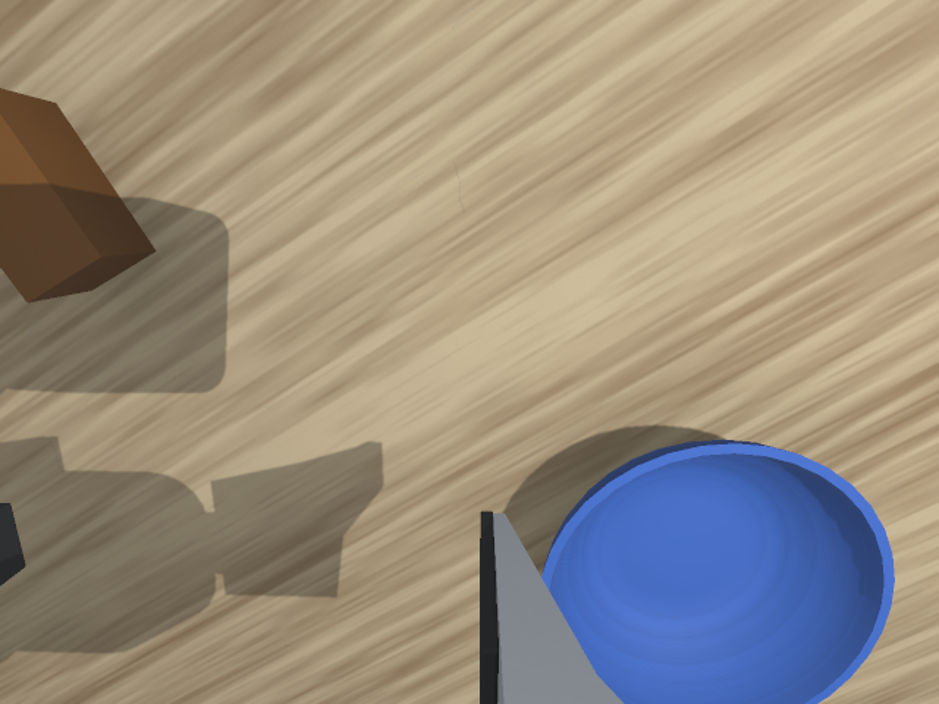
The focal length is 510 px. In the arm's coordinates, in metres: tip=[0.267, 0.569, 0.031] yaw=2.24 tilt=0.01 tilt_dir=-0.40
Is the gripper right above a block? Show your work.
Block: pixel (57, 207)
Spot straight below the gripper: (344, 407)
Offset right in the image ≈ -0.067 m
Offset up in the image ≈ 0.066 m
Image right, in the arm's axes = (cos(yaw), sin(yaw)) = (cos(2.24), sin(2.24)) = (-0.620, 0.784)
Image up, in the arm's axes = (-sin(yaw), cos(yaw)) = (-0.784, -0.620)
Move = offset right × image right + offset up × image up = -0.067 × (-0.620, 0.784) + 0.066 × (-0.784, -0.620) = (-0.010, -0.093) m
Goal = tip + move = (0.267, 0.569) + (-0.010, -0.093) = (0.257, 0.476) m
Distance to move = √((-0.010)² + (-0.093)²) = 0.094 m
Lined up (within 0.02 m)? 0.094 ≥ 0.02, so no
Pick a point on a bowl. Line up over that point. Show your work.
Bowl: pixel (722, 577)
Spot straight below the gripper: (344, 407)
Offset right in the image ≈ 0.134 m
Offset up in the image ≈ -0.060 m
Image right, in the arm's axes = (cos(yaw), sin(yaw)) = (cos(2.24), sin(2.24)) = (-0.620, 0.784)
Image up, in the arm's axes = (-sin(yaw), cos(yaw)) = (-0.784, -0.620)
Move = offset right × image right + offset up × image up = 0.134 × (-0.620, 0.784) + (-0.060) × (-0.784, -0.620) = (-0.036, 0.142) m
Goal = tip + move = (0.267, 0.569) + (-0.036, 0.142) = (0.231, 0.711) m
Distance to move = √((-0.036)² + 0.142²) = 0.146 m
Lined up before the move (within 0.02 m)? 0.146 ≥ 0.02, so no
